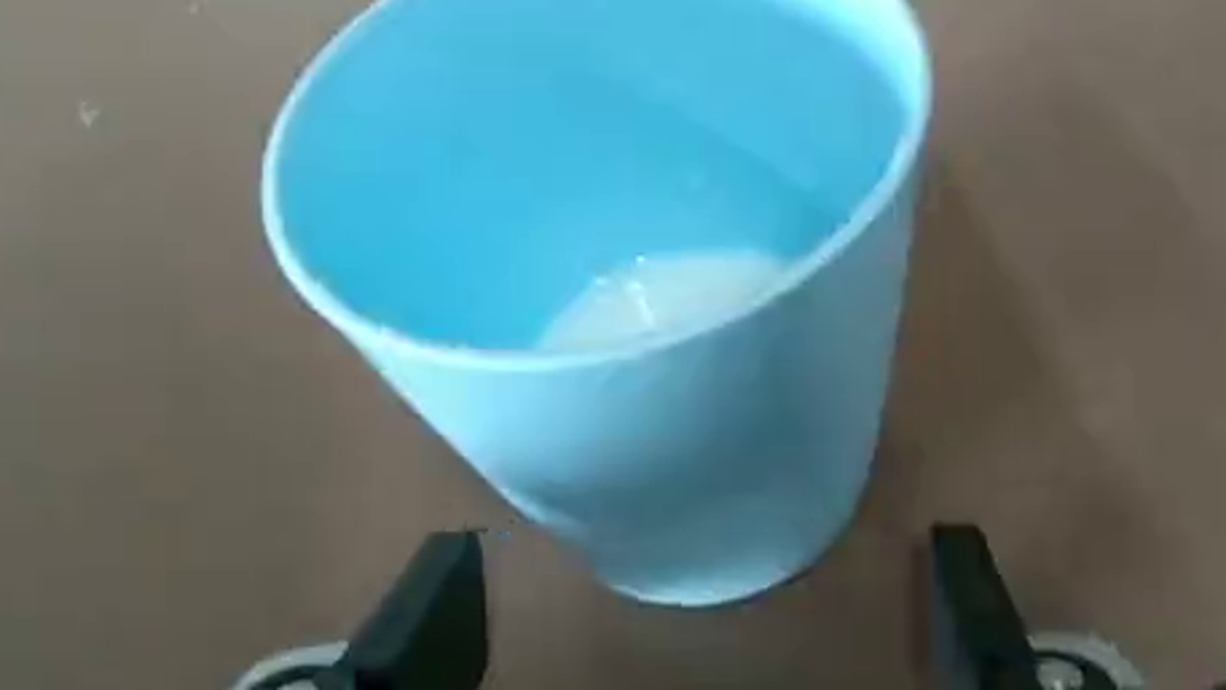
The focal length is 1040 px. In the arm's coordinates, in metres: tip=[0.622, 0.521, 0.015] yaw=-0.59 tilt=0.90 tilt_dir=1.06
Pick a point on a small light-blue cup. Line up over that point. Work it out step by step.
Small light-blue cup: pixel (596, 92)
Where the gripper would land: (716, 564)
Gap right in the picture ≈ -0.010 m
Gap up in the picture ≈ 0.047 m
Picture right, in the arm's axes = (cos(yaw), sin(yaw)) = (cos(-0.59), sin(-0.59)) = (0.831, -0.556)
Picture up, in the arm's axes = (-sin(yaw), cos(yaw)) = (0.556, 0.831)
Move = gap right × picture right + gap up × picture up = -0.010 × (0.831, -0.556) + 0.047 × (0.556, 0.831) = (0.018, 0.045) m
Target = tip + move = (0.622, 0.521) + (0.018, 0.045) = (0.640, 0.566) m
Distance to move = √(0.018² + 0.045²) = 0.048 m
Lined up to begin with (within 0.02 m)? 0.048 ≥ 0.02, so no
